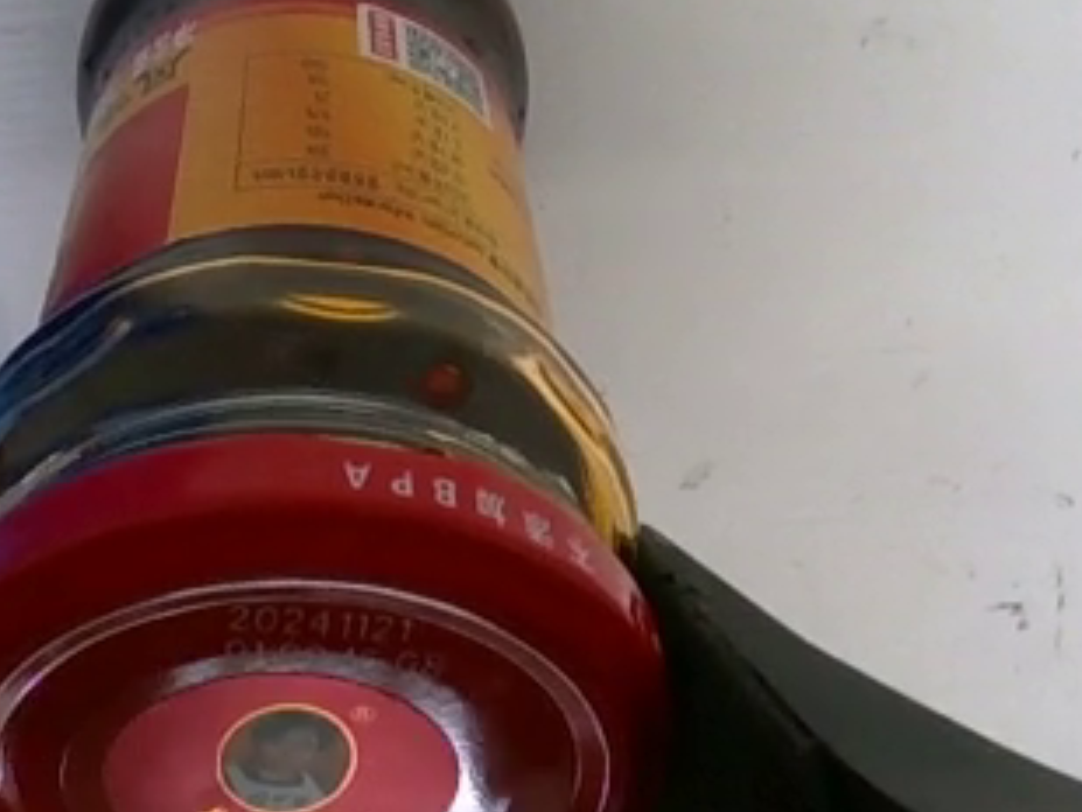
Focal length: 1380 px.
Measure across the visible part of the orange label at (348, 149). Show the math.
True size ≈ 5.3 cm
Opposite edges: (90, 142), (520, 154)
Apparent size = √((520 − 90)² + (154 − 142)²) = 430 px
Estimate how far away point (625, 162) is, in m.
0.239
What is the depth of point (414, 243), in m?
0.135
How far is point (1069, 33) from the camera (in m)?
0.227
